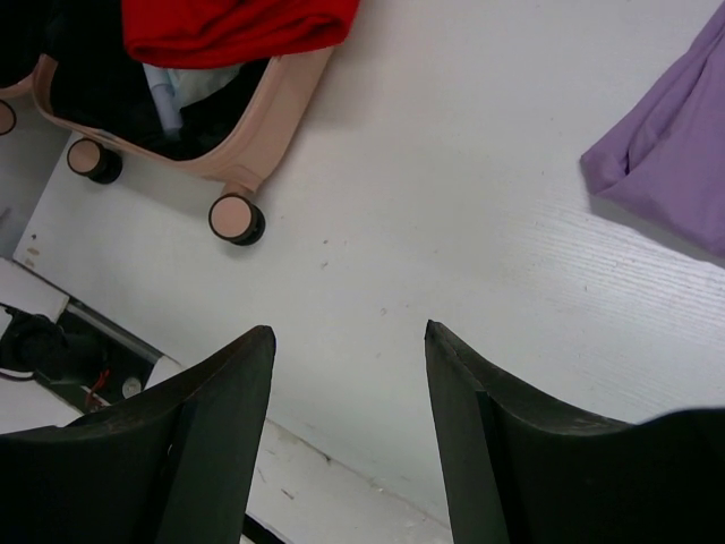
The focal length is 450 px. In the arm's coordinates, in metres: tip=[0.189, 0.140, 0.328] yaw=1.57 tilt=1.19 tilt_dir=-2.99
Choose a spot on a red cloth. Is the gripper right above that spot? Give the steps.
Red cloth: at (167, 33)
Going straight down, the gripper lands at: (476, 380)
Gap right in the picture: about -0.256 m
Gap up in the picture: about 0.340 m
Picture right, in the arm's axes = (cos(yaw), sin(yaw)) = (cos(1.57), sin(1.57)) = (0.001, 1.000)
Picture up, in the arm's axes = (-sin(yaw), cos(yaw)) = (-1.000, 0.001)
Move = gap right * picture right + gap up * picture up = -0.256 * (0.001, 1.000) + 0.340 * (-1.000, 0.001) = (-0.340, -0.256) m
Goal = tip + move = (0.189, 0.140) + (-0.340, -0.256) = (-0.151, -0.116) m
Distance to move = sqrt((-0.340)^2 + (-0.256)^2) = 0.426 m
Lined up (within 0.02 m)? 0.426 >= 0.02, so no
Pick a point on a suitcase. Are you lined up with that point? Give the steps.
Suitcase: at (242, 161)
Going straight down, the gripper lands at: (476, 380)
Gap right in the picture: about -0.216 m
Gap up in the picture: about 0.231 m
Picture right, in the arm's axes = (cos(yaw), sin(yaw)) = (cos(1.57), sin(1.57)) = (0.001, 1.000)
Picture up, in the arm's axes = (-sin(yaw), cos(yaw)) = (-1.000, 0.001)
Move = gap right * picture right + gap up * picture up = -0.216 * (0.001, 1.000) + 0.231 * (-1.000, 0.001) = (-0.231, -0.216) m
Goal = tip + move = (0.189, 0.140) + (-0.231, -0.216) = (-0.042, -0.076) m
Distance to move = sqrt((-0.231)^2 + (-0.216)^2) = 0.316 m
Lined up (within 0.02 m)? 0.316 >= 0.02, so no
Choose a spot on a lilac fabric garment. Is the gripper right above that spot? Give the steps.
Lilac fabric garment: at (658, 163)
Going straight down, the gripper lands at: (476, 380)
Gap right in the picture: about 0.170 m
Gap up in the picture: about 0.170 m
Picture right, in the arm's axes = (cos(yaw), sin(yaw)) = (cos(1.57), sin(1.57)) = (0.001, 1.000)
Picture up, in the arm's axes = (-sin(yaw), cos(yaw)) = (-1.000, 0.001)
Move = gap right * picture right + gap up * picture up = 0.170 * (0.001, 1.000) + 0.170 * (-1.000, 0.001) = (-0.170, 0.170) m
Goal = tip + move = (0.189, 0.140) + (-0.170, 0.170) = (0.019, 0.310) m
Distance to move = sqrt((-0.170)^2 + 0.170^2) = 0.240 m
Lined up (within 0.02 m)? 0.240 >= 0.02, so no
